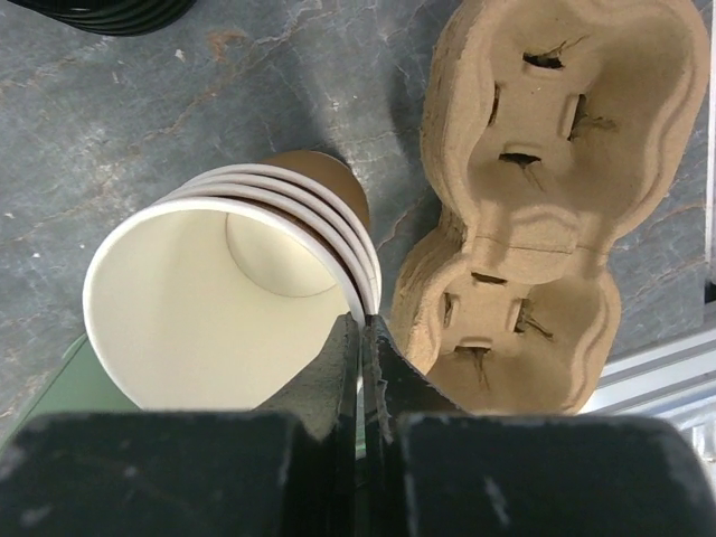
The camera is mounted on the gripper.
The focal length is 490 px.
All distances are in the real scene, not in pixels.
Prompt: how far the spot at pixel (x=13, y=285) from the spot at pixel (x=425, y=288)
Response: 0.227 metres

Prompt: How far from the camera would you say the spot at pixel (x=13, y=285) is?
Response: 0.269 metres

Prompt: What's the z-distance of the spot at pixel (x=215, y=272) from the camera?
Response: 0.196 metres

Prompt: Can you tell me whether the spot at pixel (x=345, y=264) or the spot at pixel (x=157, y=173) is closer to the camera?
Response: The spot at pixel (x=345, y=264)

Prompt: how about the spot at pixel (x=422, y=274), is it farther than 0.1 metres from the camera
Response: Yep

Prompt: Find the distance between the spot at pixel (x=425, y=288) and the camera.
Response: 0.215 metres

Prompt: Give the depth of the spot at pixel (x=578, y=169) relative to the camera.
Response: 0.235 metres

